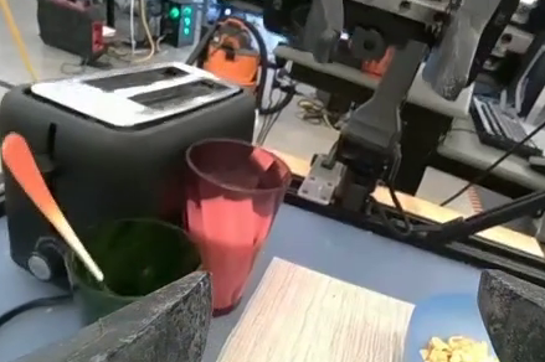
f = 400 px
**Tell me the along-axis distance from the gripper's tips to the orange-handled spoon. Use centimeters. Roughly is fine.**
13cm.

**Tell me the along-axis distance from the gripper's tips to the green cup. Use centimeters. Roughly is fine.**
19cm.

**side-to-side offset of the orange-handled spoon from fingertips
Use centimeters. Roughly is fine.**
18cm left.

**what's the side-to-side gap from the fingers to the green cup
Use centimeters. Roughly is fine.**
15cm left.

